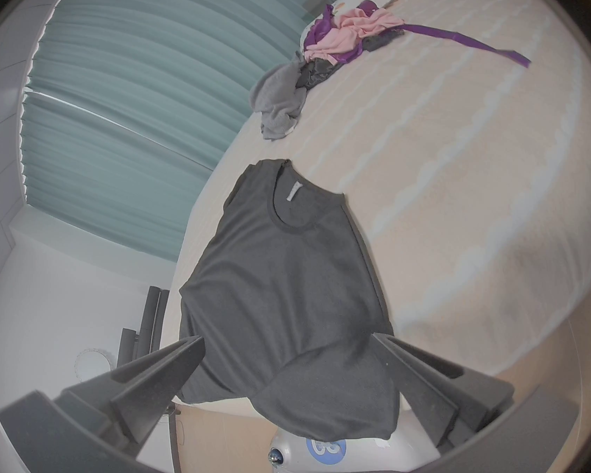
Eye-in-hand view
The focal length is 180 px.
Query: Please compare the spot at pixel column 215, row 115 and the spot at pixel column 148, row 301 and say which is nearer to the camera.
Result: The spot at pixel column 215, row 115 sits closer.
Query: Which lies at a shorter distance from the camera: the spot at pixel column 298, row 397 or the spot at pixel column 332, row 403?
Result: Should be the spot at pixel column 332, row 403.
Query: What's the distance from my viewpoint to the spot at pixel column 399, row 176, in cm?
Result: Approximately 15.8 centimetres.
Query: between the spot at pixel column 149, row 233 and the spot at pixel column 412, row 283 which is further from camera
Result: Looks like the spot at pixel column 149, row 233.
